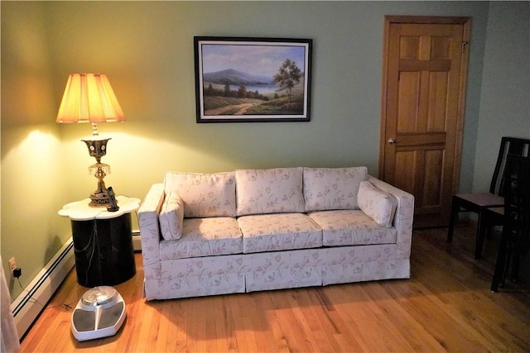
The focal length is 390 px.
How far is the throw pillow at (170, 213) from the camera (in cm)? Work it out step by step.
Edge pixels: (171, 191), (171, 240)
True size ≈ 33.0 cm
Apparent size = 240 − 191 = 49 px
Distance = focal length × true size / apparent size = 390 × 33.0 / 49 = 262.7 cm
